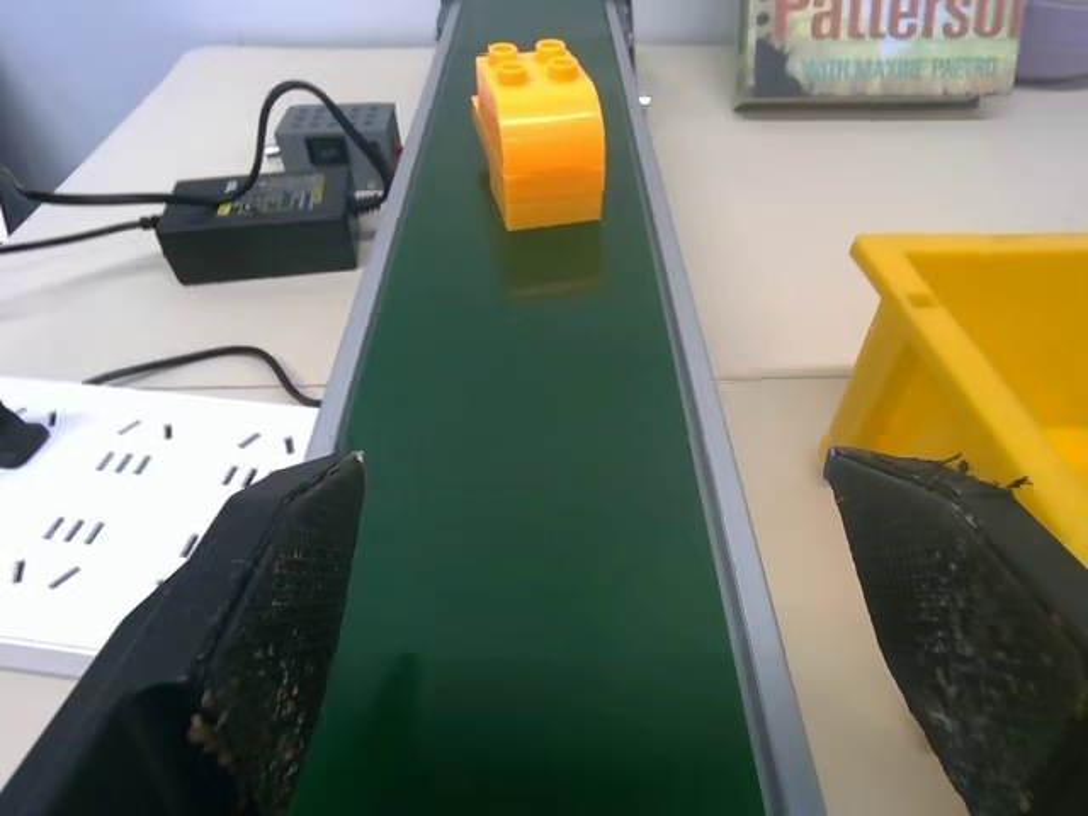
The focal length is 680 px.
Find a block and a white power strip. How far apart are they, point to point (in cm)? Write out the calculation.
Block: pixel (539, 111), depth ≈ 20.4 cm
White power strip: pixel (102, 529), depth ≈ 19.7 cm
Gap in the image plane ≈ 18.2 cm
Depth gap = 20.4 - 19.7 = 0.7 cm
Straight-line distance = √(gap in the image plane² + depth gap²) = √(18.2² + 0.7²) = 18.2 cm
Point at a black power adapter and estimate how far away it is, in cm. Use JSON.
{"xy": [260, 243], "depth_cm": 32.0}
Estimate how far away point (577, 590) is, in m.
0.13
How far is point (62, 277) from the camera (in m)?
0.34
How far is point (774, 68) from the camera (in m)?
0.43
